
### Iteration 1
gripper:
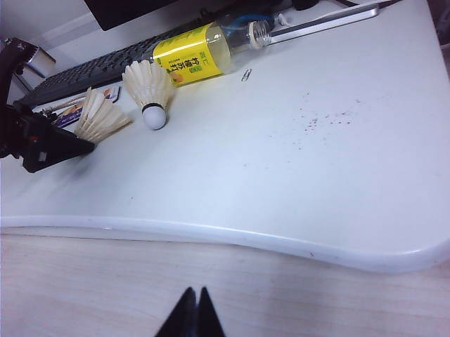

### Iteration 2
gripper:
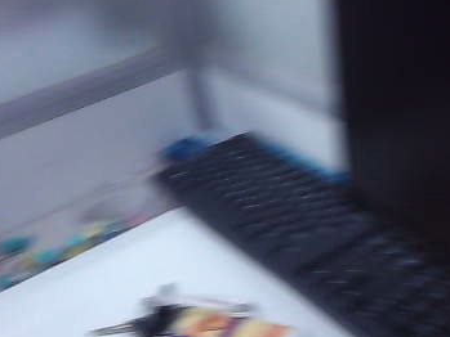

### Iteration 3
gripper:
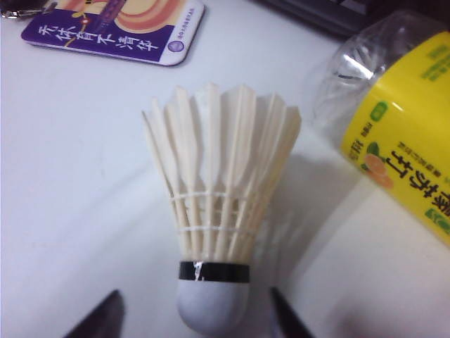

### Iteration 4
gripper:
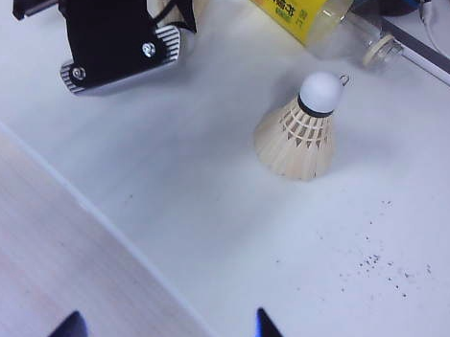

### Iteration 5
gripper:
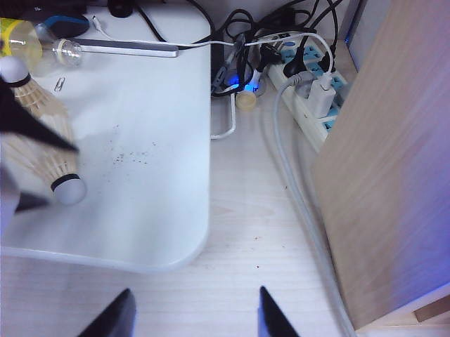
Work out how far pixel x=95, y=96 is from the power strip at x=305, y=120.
28.4cm
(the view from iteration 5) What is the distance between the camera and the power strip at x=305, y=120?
45.7cm
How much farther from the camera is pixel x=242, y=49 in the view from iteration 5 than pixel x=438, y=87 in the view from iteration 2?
19.8cm
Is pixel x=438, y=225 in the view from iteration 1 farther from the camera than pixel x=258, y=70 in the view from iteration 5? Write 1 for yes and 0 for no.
0
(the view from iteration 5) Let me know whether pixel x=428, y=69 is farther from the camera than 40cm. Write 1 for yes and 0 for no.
0
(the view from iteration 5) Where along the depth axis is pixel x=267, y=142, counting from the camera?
46.1cm
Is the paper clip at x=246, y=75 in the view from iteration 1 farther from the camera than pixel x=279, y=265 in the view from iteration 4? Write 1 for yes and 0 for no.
1
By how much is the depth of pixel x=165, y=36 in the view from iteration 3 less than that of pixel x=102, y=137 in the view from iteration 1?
21.6cm
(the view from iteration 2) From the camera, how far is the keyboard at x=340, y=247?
49.1cm
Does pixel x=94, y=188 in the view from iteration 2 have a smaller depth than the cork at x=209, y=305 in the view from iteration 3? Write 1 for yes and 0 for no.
0
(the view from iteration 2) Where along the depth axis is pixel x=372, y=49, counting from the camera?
34.9cm
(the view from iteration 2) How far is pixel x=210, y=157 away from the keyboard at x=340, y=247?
25.8cm
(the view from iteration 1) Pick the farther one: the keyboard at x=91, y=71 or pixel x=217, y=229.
The keyboard at x=91, y=71
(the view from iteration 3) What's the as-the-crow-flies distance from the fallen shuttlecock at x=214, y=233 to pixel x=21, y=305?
8.8cm
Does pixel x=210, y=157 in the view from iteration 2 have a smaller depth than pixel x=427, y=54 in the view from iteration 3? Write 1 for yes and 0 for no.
0
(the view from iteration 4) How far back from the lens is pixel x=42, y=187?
36.4cm
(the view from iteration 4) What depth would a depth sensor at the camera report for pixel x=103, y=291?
33.3cm
